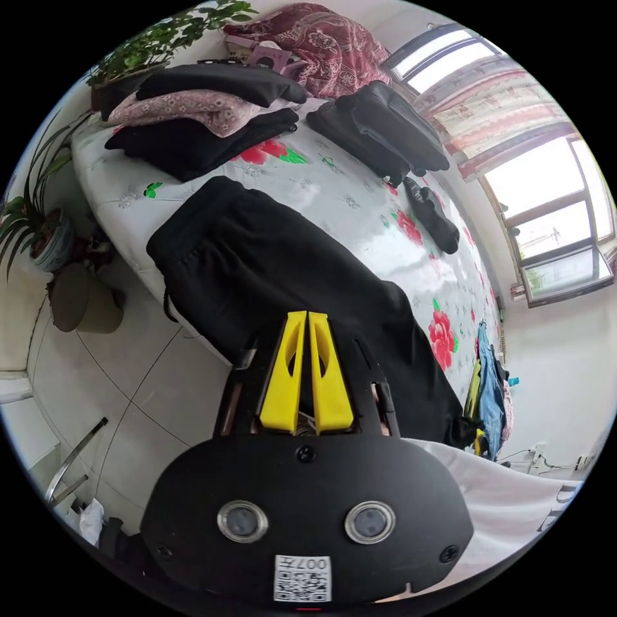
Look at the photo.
Measured in 3D, the distance from the point at (286, 157) to the point at (385, 170) is 13.9 in.
Comparing the point at (364, 270) and the point at (207, 369), the more distant object is the point at (207, 369).
From the lens, the point at (385, 170) is about 17.4 in away.
Along the camera's viewing axis, the point at (286, 157) is 11.6 in out.
As far as I can tell, the point at (244, 214) is 6.7 in from the camera.
Between the point at (188, 317) and the point at (316, 168), the one that lies farther from the camera is the point at (316, 168).
The segment joining the point at (244, 214) and the point at (188, 317) has a length of 4.8 in.
